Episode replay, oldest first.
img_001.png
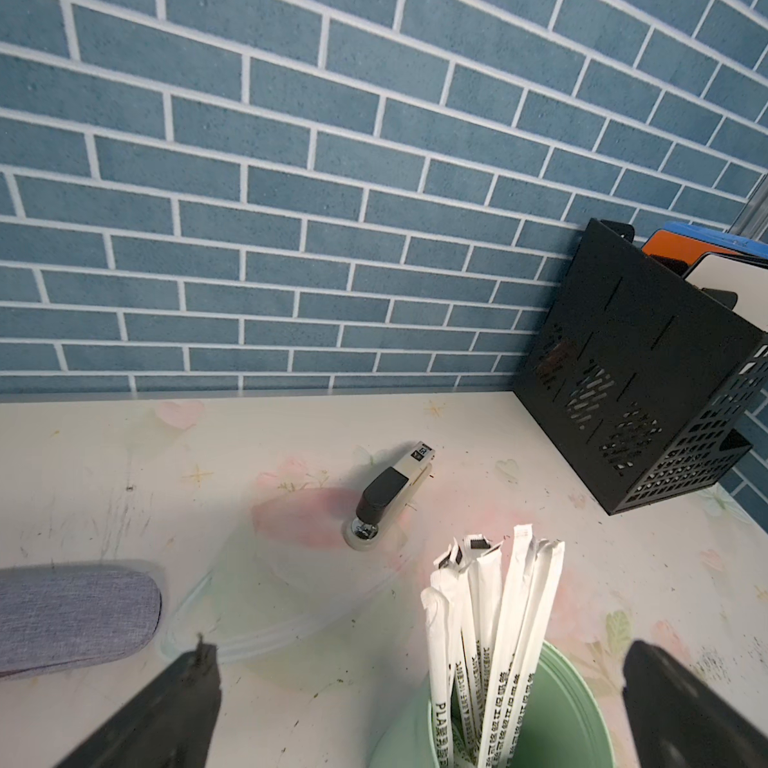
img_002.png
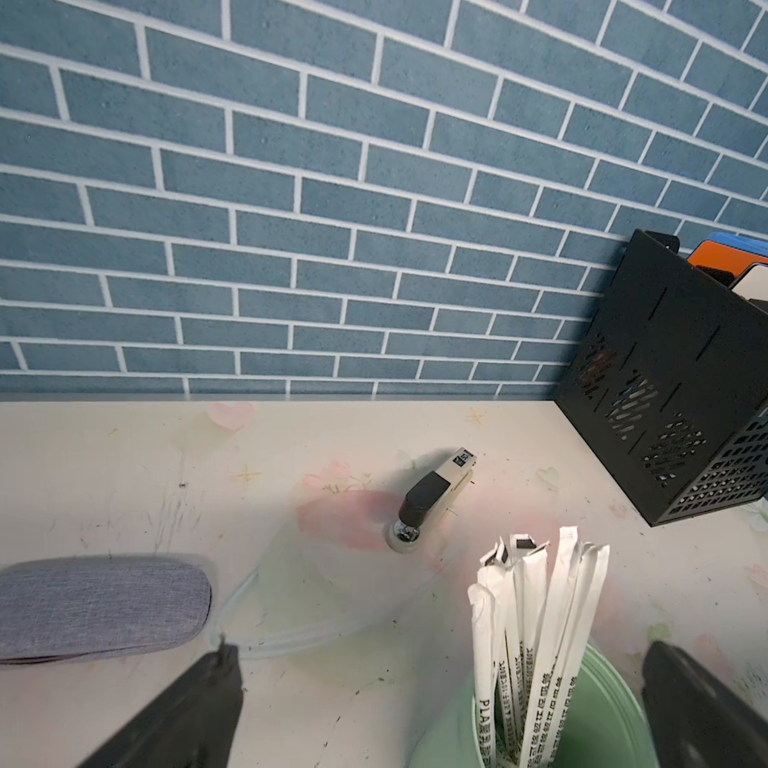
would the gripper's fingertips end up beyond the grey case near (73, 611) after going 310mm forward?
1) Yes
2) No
1
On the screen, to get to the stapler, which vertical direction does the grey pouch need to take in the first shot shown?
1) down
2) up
2
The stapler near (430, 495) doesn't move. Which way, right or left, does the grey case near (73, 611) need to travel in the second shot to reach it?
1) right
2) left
1
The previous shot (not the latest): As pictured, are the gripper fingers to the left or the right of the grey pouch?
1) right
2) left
1
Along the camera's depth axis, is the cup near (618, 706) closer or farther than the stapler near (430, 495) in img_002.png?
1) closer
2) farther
1
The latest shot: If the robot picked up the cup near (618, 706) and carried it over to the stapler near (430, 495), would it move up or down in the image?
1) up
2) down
1
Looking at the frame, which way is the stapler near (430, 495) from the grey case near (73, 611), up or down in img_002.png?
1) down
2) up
2
